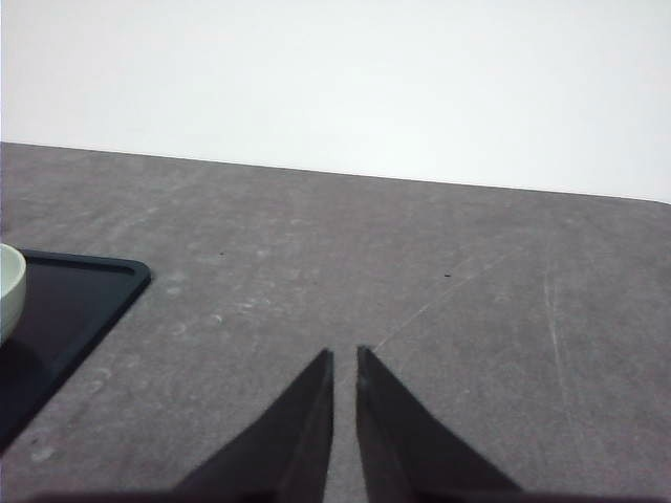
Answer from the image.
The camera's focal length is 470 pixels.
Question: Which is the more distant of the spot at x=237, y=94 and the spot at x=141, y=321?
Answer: The spot at x=237, y=94.

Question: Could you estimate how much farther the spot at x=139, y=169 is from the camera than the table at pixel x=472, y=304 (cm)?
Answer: Approximately 25.5cm.

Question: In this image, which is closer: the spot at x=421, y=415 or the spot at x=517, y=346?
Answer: The spot at x=421, y=415.

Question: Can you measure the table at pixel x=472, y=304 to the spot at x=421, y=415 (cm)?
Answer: Approximately 34.5cm.

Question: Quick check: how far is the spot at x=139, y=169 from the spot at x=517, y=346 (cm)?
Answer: Approximately 55.5cm.

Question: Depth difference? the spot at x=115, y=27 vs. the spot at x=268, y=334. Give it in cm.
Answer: Approximately 30.1cm.

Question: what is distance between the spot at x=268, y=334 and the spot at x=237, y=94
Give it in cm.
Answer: Approximately 44.7cm.

